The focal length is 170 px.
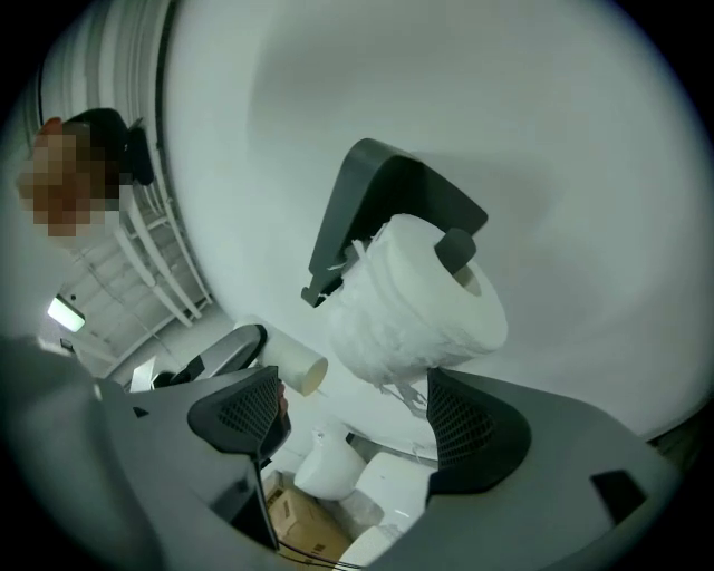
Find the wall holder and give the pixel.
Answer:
[385,202]

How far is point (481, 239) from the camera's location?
139 mm

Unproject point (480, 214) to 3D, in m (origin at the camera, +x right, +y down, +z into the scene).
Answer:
(0.110, -0.063, 0.125)

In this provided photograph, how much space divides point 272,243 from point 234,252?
0.940ft

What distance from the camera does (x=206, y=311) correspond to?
68.11 inches

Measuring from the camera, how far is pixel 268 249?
35.1 cm

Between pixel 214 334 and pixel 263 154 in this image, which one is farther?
pixel 214 334

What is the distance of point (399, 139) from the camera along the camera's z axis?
0.417 ft

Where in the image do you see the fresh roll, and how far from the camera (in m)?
(418, 307), 0.072 m

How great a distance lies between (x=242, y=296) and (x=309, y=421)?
1.47 m

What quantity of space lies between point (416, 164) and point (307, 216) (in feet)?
0.56

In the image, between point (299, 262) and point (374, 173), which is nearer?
point (374, 173)

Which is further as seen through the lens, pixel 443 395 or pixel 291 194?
pixel 291 194

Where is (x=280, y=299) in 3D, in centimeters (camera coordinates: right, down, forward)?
(-22.0, 4.1, 46.0)

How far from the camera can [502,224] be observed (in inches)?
4.78

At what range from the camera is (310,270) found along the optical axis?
0.14 meters

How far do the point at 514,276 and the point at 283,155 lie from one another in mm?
327

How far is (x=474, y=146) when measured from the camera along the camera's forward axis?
0.10 metres

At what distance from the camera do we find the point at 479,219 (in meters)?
0.13
